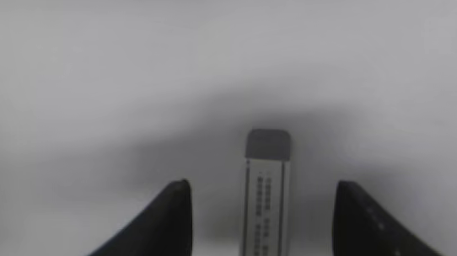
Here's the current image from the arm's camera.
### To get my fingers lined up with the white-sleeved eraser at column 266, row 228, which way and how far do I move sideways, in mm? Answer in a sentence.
The lateral move that lines the hand up with the white-sleeved eraser at column 266, row 228 is 2mm to the right.

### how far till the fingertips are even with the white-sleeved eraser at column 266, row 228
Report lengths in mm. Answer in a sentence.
The approach-axis offset between the TCP and the white-sleeved eraser at column 266, row 228 is 15mm.

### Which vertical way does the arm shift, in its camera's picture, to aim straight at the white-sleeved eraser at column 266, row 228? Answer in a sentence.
In the wrist camera image, pointing straight at the white-sleeved eraser at column 266, row 228 requires the gripper to move down.

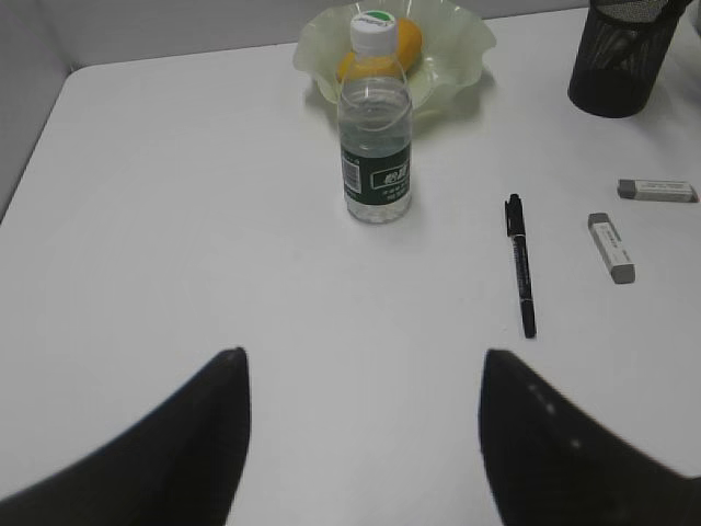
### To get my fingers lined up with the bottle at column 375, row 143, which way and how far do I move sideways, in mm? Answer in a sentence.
The lateral move that lines the hand up with the bottle at column 375, row 143 is 14mm to the right.

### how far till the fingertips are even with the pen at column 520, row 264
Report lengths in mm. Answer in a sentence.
The approach-axis offset between the TCP and the pen at column 520, row 264 is 295mm.

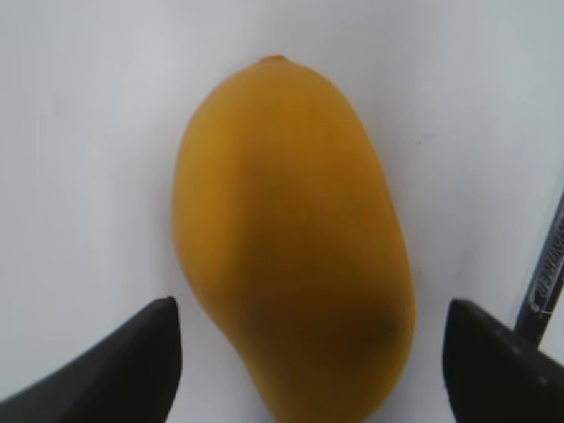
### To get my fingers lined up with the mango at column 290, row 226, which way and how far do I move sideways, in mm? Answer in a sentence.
The lateral move that lines the hand up with the mango at column 290, row 226 is 5mm to the left.

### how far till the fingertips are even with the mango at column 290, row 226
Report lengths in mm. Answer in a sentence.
The approach-axis offset between the TCP and the mango at column 290, row 226 is 8mm.

